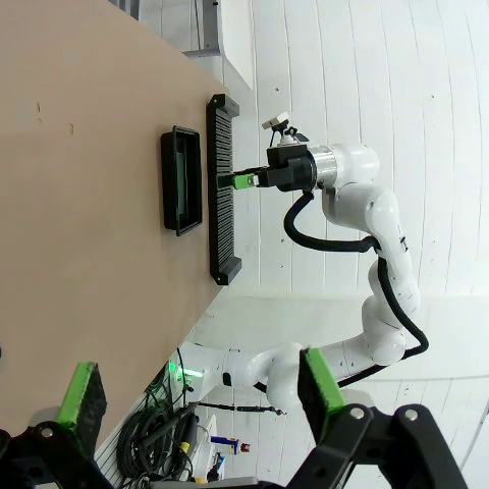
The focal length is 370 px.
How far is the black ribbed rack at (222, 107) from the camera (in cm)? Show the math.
True size ≈ 47.2 cm
Edge pixels: (222, 94), (225, 284)
Apparent size = √((225 - 222)² + (284 - 94)²) = 190 px
Distance = focal length × true size / apparent size = 370 × 47.2 / 190 = 91.9 cm
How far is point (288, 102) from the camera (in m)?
1.932
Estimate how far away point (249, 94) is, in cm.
198.4
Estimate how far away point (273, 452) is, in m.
2.387
